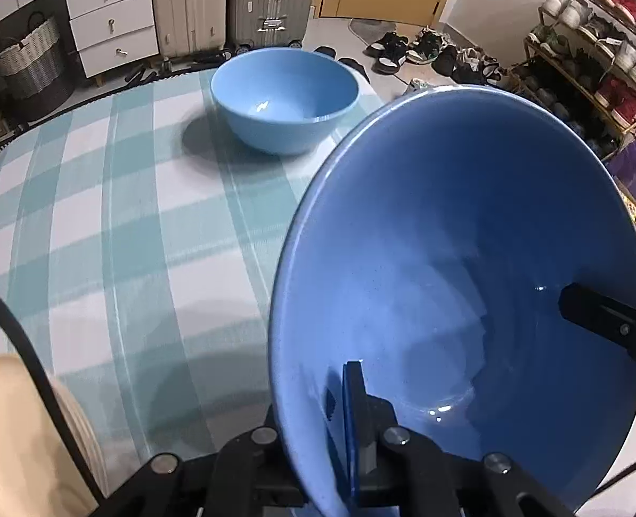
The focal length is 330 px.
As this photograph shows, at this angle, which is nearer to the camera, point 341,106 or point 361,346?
point 361,346

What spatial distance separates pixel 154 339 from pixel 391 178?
25.7 cm

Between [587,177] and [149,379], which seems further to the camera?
[149,379]

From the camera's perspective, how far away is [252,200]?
35.4cm

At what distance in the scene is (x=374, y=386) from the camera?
129 millimetres

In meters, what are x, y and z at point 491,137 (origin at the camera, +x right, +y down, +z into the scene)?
(0.070, -0.051, 0.114)

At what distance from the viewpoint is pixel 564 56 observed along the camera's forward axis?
951 mm

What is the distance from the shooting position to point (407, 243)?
14.3cm

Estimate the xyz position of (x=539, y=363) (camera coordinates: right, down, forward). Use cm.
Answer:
(11.6, 5.3, 13.6)

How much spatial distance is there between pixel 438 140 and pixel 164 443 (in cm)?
29.5

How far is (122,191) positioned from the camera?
34.0 centimetres

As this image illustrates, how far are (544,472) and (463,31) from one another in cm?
250.3

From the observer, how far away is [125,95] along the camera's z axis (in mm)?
428

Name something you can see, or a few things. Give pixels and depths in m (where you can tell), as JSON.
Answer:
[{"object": "checked table", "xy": [121, 226], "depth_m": 0.319}, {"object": "shoe rack", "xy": [606, 45]}, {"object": "cream plate", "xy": [15, 445]}, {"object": "big blue bowl", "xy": [441, 253], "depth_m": 0.149}, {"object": "smaller light blue bowl", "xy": [286, 98], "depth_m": 0.408}]

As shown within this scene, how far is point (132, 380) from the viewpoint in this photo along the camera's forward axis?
0.816 feet

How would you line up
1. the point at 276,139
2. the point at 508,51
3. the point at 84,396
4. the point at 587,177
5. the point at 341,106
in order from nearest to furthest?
the point at 587,177 → the point at 84,396 → the point at 276,139 → the point at 341,106 → the point at 508,51

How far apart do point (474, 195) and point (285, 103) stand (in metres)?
0.347

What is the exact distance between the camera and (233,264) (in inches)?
12.42
